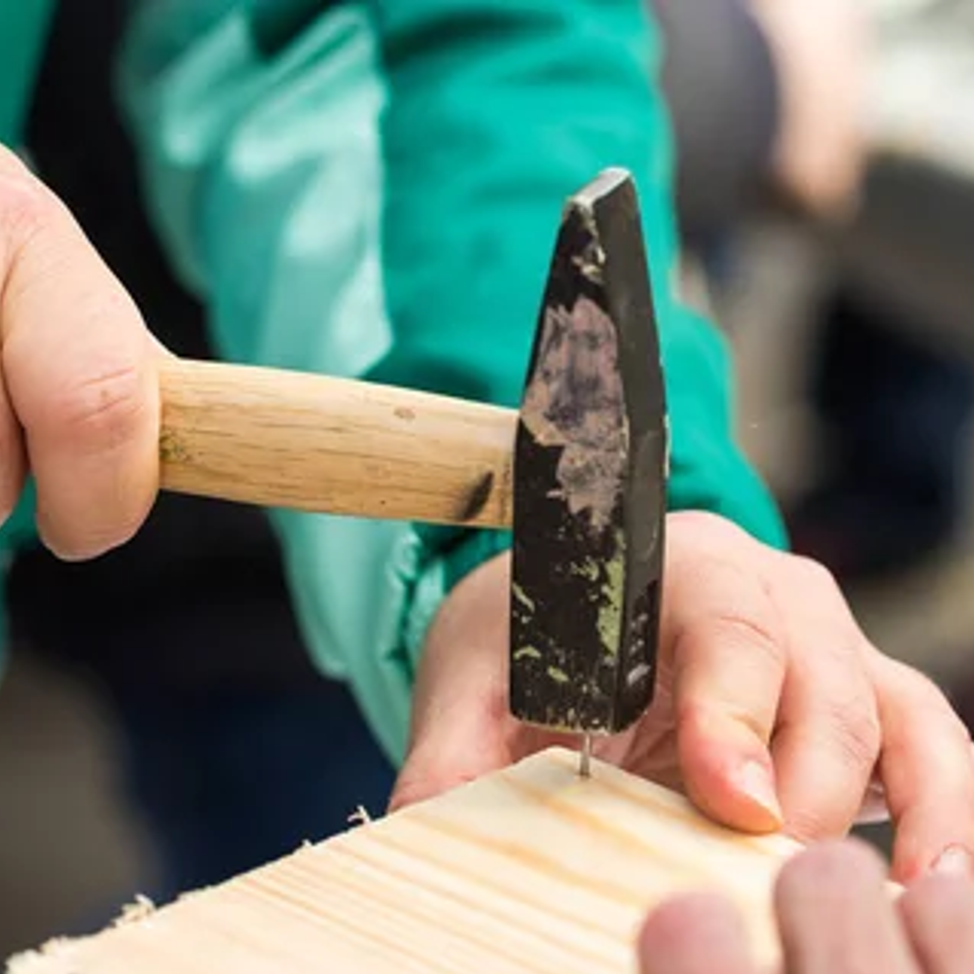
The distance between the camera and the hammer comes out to 71 cm.
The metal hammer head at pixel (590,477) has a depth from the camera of 69 cm.
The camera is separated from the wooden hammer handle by 71 cm.
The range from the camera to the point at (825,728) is 73 cm.
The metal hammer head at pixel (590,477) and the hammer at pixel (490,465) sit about 3 cm from each other.
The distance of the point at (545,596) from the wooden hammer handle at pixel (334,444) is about 5 cm.
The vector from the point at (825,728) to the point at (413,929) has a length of 11 cm.
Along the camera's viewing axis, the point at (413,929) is 66 cm out.
